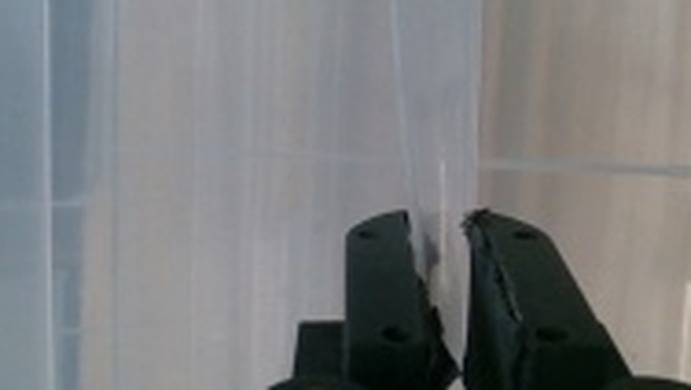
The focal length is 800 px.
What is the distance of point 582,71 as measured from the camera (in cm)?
28.6

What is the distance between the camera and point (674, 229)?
0.266 meters

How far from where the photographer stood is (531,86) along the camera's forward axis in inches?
11.82

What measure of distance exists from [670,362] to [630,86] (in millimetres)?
96

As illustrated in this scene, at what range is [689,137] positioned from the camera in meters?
0.262

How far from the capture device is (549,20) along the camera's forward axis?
0.966 ft

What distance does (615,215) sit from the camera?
0.917 ft

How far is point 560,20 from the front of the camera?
0.292 metres

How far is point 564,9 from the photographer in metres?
0.291

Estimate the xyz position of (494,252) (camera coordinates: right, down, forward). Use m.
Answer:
(0.019, 0.007, 0.100)

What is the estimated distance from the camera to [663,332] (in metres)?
0.269

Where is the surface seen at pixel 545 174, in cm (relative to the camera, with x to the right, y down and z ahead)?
(7.5, -0.7, 29.7)

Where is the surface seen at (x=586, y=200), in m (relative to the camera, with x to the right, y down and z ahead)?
(0.087, 0.002, 0.286)
